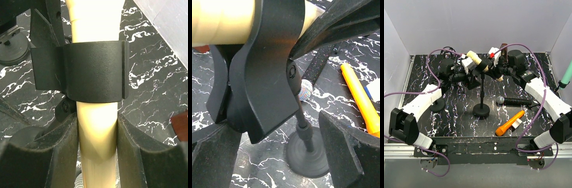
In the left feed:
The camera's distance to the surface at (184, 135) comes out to 40.7 cm.
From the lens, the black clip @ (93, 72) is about 9.9 cm away.
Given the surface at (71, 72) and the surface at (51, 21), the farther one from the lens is the surface at (51, 21).
